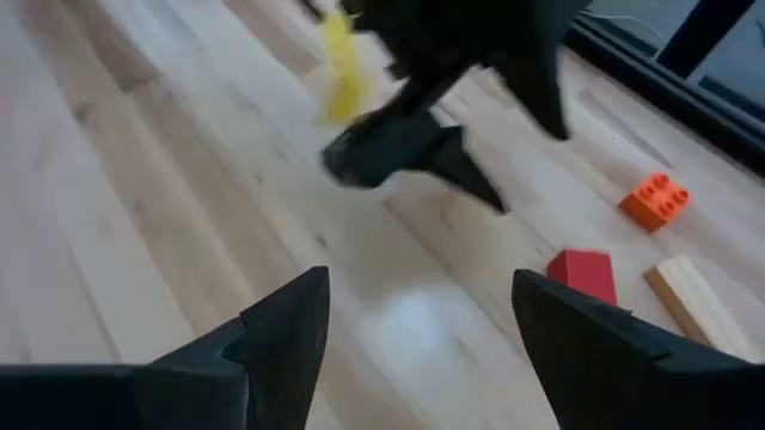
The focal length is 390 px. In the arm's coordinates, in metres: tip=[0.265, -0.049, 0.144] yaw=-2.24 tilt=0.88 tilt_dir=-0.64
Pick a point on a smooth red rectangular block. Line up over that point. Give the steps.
Smooth red rectangular block: pixel (580, 268)
Spot straight below the gripper: (416, 366)
Gap right in the image ≈ 0.103 m
Gap up in the image ≈ 0.053 m
Image right, in the arm's axes = (cos(yaw), sin(yaw)) = (cos(-2.24), sin(-2.24)) = (-0.620, -0.784)
Image up, in the arm's axes = (-sin(yaw), cos(yaw)) = (0.784, -0.620)
Move = gap right × image right + gap up × image up = 0.103 × (-0.620, -0.784) + 0.053 × (0.784, -0.620) = (-0.022, -0.114) m
Goal = tip + move = (0.265, -0.049) + (-0.022, -0.114) = (0.243, -0.163) m
Distance to move = √((-0.022)² + (-0.114)²) = 0.116 m
Lined up before the move (within 0.02 m)? 0.116 ≥ 0.02, so no
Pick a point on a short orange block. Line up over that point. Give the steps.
Short orange block: pixel (652, 204)
Spot straight below the gripper: (416, 366)
Gap right in the image ≈ 0.169 m
Gap up in the image ≈ 0.104 m
Image right, in the arm's axes = (cos(yaw), sin(yaw)) = (cos(-2.24), sin(-2.24)) = (-0.620, -0.784)
Image up, in the arm's axes = (-sin(yaw), cos(yaw)) = (0.784, -0.620)
Move = gap right × image right + gap up × image up = 0.169 × (-0.620, -0.784) + 0.104 × (0.784, -0.620) = (-0.023, -0.197) m
Goal = tip + move = (0.265, -0.049) + (-0.023, -0.197) = (0.242, -0.246) m
Distance to move = √((-0.023)² + (-0.197)²) = 0.198 m
Lined up before the move (within 0.02 m)? 0.198 ≥ 0.02, so no
